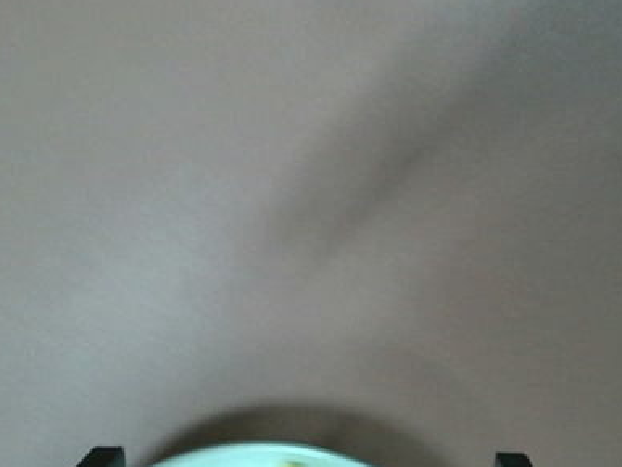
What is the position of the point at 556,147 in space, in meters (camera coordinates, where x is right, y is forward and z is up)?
(0.110, 0.274, 0.039)

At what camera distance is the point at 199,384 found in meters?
0.301

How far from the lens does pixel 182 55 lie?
0.910 ft

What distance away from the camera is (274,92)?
27.8cm

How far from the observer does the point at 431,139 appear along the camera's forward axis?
0.909ft

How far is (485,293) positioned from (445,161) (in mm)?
64

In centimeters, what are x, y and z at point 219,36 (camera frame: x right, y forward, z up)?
(-3.9, 27.5, 8.6)

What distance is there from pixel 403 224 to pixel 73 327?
16.2 cm

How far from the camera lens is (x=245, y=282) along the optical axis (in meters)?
0.292

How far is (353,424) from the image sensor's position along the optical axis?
29.9 centimetres

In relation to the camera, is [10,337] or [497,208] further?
[10,337]

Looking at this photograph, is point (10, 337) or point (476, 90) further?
point (10, 337)

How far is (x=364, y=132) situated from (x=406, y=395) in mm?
126

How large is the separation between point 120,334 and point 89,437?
5.6cm

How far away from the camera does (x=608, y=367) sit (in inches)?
11.37

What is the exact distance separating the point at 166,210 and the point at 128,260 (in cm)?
3.0

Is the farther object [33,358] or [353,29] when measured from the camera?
[33,358]

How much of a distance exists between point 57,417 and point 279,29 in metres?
0.211

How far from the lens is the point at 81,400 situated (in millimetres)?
305

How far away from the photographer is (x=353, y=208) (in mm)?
284

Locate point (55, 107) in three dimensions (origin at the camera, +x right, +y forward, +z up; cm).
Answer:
(-11.2, 28.4, 5.6)
